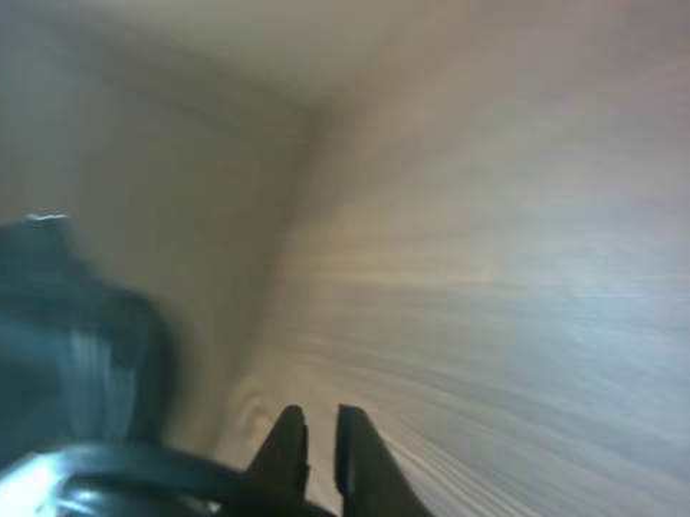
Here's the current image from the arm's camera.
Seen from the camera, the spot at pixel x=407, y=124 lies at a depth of 57 centimetres.
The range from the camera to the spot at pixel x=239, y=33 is 76 centimetres.
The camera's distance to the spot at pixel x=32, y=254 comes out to 12 centimetres.
